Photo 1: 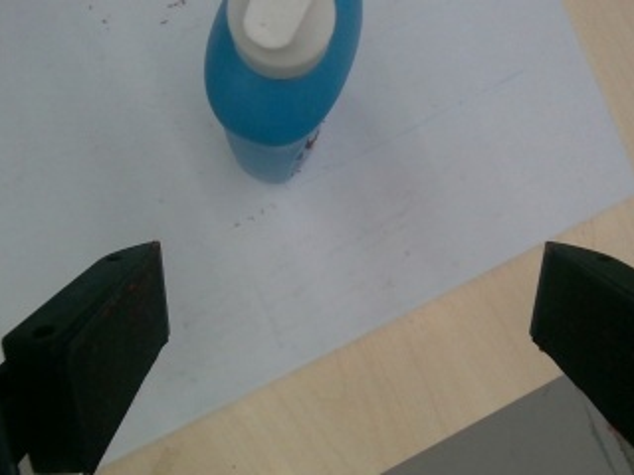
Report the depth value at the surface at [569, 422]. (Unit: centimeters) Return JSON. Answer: {"answer_cm": 109.8}
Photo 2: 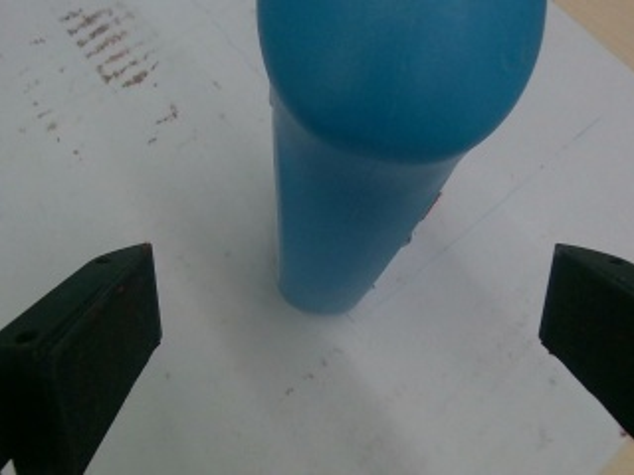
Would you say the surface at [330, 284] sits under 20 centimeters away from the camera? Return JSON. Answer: {"answer": true}
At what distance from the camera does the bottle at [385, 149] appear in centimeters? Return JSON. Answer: {"answer_cm": 7.2}
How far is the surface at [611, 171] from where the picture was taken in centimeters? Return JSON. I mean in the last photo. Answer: {"answer_cm": 25.9}
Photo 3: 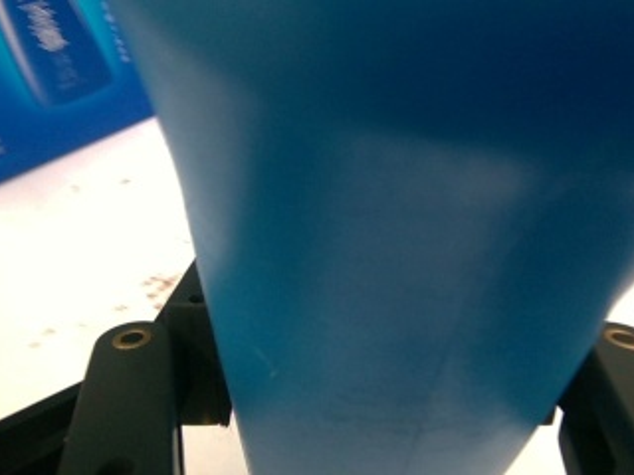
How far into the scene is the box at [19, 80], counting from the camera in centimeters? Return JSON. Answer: {"answer_cm": 33.2}
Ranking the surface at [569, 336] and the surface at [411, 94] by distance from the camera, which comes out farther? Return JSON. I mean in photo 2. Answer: {"answer": "surface at [569, 336]"}
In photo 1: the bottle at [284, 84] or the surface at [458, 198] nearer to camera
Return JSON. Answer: {"answer": "bottle at [284, 84]"}
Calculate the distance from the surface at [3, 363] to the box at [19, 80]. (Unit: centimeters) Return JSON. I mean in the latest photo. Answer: {"answer_cm": 22.1}
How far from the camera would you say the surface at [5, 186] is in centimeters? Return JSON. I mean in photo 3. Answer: {"answer_cm": 36.3}
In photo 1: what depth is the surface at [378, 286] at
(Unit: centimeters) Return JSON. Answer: {"answer_cm": 32.8}
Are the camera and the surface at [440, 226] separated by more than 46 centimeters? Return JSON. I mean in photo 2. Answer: {"answer": false}
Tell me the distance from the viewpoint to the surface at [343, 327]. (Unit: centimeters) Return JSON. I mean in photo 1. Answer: {"answer_cm": 32.6}
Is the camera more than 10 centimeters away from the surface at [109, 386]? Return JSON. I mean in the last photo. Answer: {"answer": false}
